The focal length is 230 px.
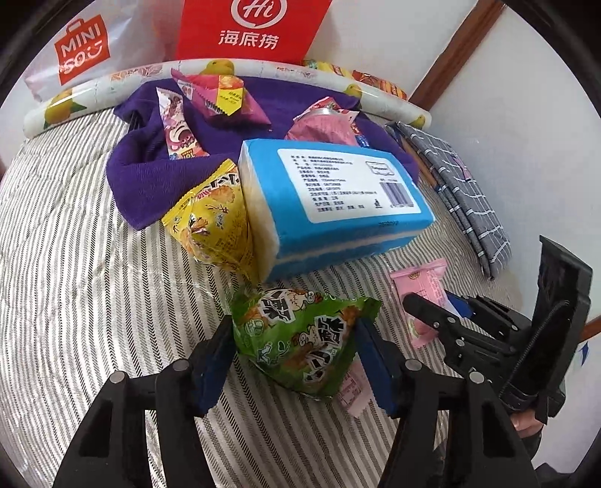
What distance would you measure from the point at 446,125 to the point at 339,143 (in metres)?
0.614

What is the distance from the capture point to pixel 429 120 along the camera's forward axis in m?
0.458

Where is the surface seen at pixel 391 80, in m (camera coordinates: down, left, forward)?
(-0.534, -0.283, 0.482)

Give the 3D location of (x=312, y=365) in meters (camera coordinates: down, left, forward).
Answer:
(0.054, -0.008, 0.109)

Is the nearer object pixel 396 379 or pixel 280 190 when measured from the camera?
pixel 396 379

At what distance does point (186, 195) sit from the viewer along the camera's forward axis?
0.504ft

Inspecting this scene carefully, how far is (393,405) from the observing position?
6.0cm

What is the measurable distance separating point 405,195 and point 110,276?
0.782 ft

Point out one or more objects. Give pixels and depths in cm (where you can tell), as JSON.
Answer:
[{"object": "striped bedcover", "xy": [75, 281]}, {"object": "green snack bag", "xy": [300, 342], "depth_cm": 10.7}]

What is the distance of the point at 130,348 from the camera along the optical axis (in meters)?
0.109

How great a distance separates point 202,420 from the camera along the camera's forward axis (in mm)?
106

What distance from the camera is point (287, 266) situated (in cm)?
14.4

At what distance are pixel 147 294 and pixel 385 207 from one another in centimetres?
17.8

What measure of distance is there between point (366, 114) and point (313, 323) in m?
0.476

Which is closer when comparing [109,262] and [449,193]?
[109,262]

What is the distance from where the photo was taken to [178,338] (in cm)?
12.4

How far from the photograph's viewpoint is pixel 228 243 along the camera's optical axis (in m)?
0.123

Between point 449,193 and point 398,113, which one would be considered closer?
point 449,193
